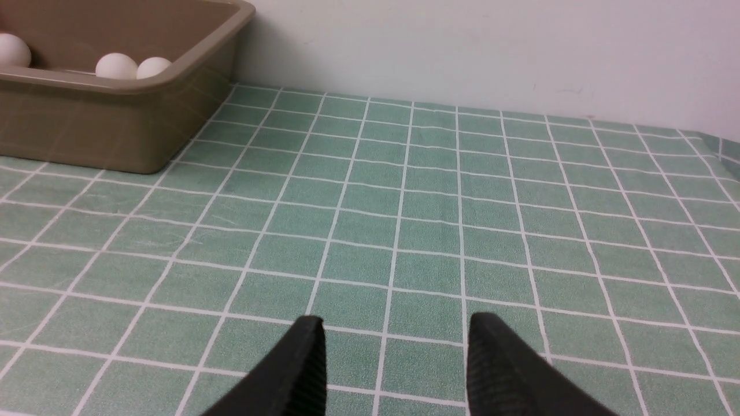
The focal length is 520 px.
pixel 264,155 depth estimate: 0.46 m
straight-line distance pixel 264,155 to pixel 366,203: 0.11 m
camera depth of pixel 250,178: 0.43 m
